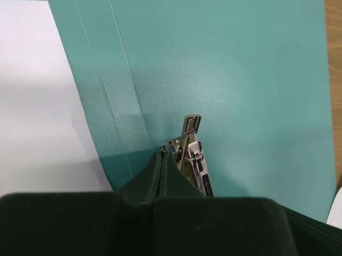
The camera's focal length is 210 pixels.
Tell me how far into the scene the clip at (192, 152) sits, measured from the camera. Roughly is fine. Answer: about 15 centimetres
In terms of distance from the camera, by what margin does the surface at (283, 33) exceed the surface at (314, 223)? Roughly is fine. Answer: about 5 centimetres
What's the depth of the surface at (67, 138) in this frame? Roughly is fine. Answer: about 12 centimetres
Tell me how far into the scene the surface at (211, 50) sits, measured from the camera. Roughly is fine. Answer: about 16 centimetres
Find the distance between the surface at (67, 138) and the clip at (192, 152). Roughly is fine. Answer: about 8 centimetres
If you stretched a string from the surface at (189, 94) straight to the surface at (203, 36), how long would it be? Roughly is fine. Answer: about 5 centimetres
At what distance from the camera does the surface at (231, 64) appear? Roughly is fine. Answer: about 17 centimetres
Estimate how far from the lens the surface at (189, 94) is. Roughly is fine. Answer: about 15 centimetres
